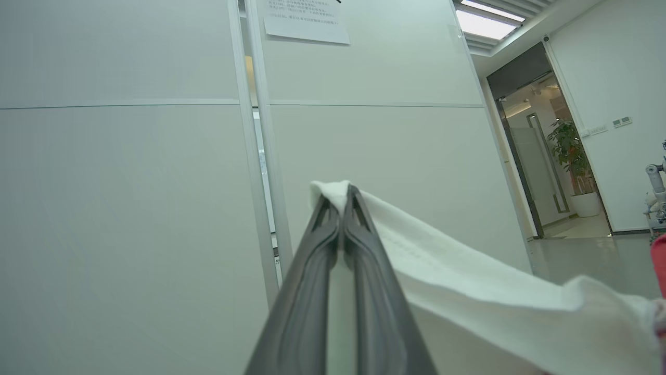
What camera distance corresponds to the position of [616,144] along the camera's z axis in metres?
2.57

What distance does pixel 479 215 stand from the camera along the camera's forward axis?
38.10 inches

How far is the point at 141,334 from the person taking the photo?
54.1 centimetres

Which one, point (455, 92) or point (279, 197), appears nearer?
point (279, 197)

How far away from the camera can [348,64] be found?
2.941 ft

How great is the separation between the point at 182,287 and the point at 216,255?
10.1cm

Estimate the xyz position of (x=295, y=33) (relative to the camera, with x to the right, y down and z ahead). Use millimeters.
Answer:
(-122, -489, 842)

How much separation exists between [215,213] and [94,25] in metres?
0.59

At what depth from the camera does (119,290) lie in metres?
0.55

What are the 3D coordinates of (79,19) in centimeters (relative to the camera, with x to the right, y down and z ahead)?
(-66.4, -42.1, 62.5)

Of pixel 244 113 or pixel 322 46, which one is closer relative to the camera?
pixel 244 113

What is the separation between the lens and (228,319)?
2.003 feet

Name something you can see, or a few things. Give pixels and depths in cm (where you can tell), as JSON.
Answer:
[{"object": "wall panel", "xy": [130, 208], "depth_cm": 58.6}, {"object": "white sleeve", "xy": [469, 281]}]

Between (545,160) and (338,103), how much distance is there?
12.818 feet

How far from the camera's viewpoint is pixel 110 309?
53.1 cm

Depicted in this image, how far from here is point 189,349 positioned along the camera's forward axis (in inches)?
22.27

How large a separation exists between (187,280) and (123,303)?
0.14 metres

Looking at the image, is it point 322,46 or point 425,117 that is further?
point 425,117
